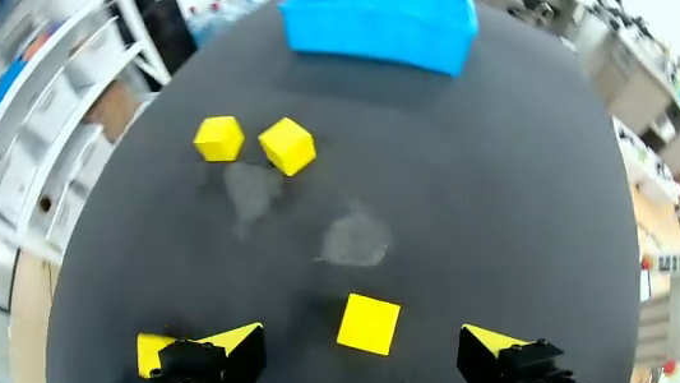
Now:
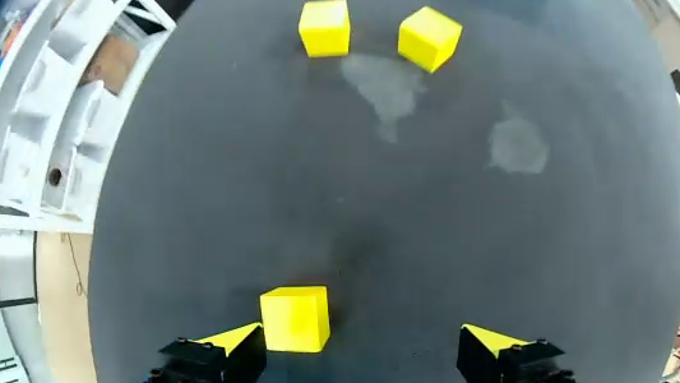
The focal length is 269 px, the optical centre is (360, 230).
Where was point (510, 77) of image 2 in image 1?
[367, 173]
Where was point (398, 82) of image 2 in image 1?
[260, 187]
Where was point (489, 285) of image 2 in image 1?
[306, 365]
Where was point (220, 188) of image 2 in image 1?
[136, 256]
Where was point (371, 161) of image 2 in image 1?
[225, 252]
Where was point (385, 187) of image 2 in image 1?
[230, 273]
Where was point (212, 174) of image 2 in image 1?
[134, 244]
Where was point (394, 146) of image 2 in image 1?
[243, 241]
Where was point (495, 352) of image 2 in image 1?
on the gripper
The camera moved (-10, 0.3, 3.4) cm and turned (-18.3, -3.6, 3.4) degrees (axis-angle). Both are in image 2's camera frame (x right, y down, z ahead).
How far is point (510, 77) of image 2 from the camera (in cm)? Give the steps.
Match in image 1: (367, 173)
Lens distortion: too large to triangulate
Estimated depth ~ 15.7 cm
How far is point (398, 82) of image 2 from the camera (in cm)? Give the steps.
Match in image 1: (260, 187)
Lens distortion: too large to triangulate
Estimated depth ~ 16.1 cm
